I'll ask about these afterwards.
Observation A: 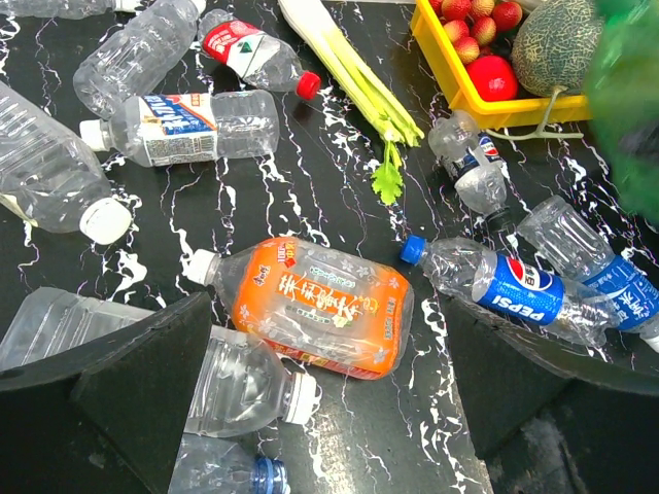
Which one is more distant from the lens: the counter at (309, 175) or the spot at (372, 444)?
the counter at (309, 175)
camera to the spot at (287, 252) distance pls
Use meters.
about 0.349 m
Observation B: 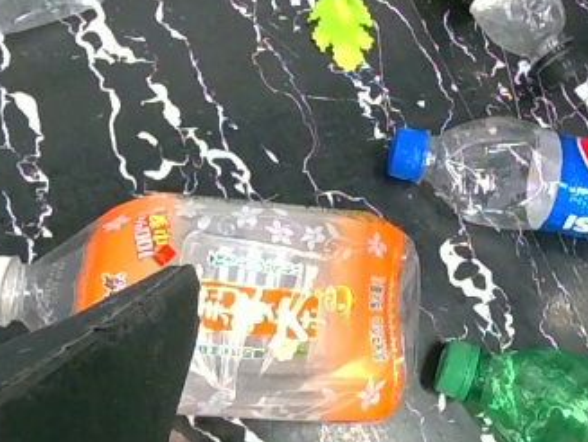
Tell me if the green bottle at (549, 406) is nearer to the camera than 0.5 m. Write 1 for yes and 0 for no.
1
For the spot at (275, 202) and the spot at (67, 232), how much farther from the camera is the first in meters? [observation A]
about 0.079 m
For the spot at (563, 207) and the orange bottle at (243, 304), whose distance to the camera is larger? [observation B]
the spot at (563, 207)
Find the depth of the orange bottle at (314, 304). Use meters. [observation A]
about 0.337 m
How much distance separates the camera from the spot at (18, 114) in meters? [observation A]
about 0.357 m
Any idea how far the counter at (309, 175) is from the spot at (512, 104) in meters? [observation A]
about 0.283 m
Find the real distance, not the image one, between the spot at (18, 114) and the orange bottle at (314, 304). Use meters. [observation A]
about 0.317 m
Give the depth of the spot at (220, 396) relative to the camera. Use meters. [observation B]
about 0.307 m
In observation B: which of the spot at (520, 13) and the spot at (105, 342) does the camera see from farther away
the spot at (520, 13)
